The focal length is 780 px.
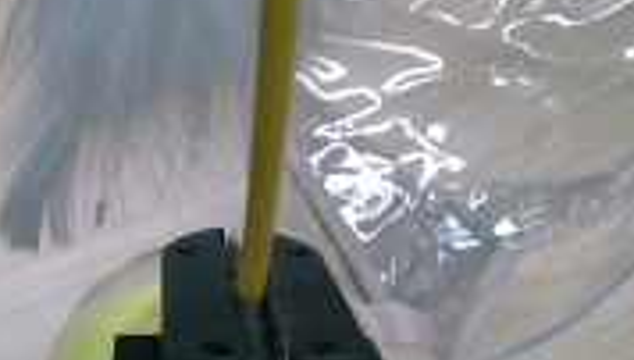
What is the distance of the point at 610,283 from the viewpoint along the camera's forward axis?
1.327 ft

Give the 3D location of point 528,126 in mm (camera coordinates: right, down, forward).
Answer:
(108, -27, 439)

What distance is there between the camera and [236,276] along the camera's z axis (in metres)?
0.113

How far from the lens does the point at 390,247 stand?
39.9 cm

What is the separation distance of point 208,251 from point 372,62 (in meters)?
0.328

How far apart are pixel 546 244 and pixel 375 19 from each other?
154 millimetres

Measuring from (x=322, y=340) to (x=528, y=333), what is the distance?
320 mm

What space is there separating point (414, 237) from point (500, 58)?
118 millimetres

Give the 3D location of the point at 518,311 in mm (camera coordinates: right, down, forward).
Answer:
(94, 64, 393)

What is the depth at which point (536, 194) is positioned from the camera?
1.384 ft

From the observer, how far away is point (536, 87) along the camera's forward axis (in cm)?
45.0

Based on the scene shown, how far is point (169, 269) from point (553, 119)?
358 mm

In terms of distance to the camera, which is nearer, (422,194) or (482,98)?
(422,194)

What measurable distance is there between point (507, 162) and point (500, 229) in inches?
1.54

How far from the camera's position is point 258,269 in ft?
0.347

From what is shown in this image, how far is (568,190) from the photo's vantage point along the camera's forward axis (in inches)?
16.70

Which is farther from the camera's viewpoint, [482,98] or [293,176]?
[482,98]

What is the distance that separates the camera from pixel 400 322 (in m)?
0.300

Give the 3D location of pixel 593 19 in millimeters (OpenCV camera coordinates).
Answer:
(147, -86, 471)

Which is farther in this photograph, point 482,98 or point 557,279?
point 482,98

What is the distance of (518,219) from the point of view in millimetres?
414
